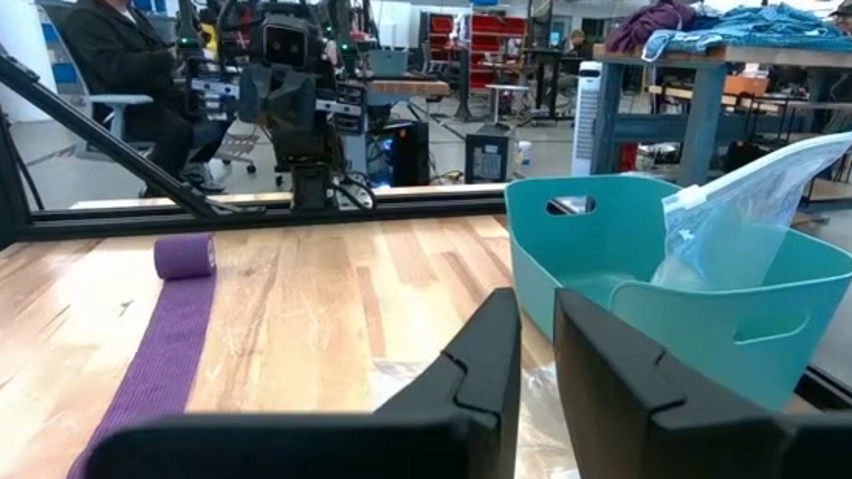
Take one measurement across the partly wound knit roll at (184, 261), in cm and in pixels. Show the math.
True size ≈ 4.5 cm
Edges: (182, 234), (186, 276)
Size in pixels = √((186 - 182)² + (276 - 234)²) = 42 px
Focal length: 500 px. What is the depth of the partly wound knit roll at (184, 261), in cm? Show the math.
Distance = focal length · true size / size in pixels = 500 · 4.5 / 42 = 53.6 cm
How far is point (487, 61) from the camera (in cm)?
474.0
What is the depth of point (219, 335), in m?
0.44
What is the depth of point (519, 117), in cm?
495.5
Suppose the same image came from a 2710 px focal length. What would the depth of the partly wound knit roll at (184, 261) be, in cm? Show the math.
Distance = focal length · true size / size in pixels = 2710 · 4.5 / 42 = 290.4 cm
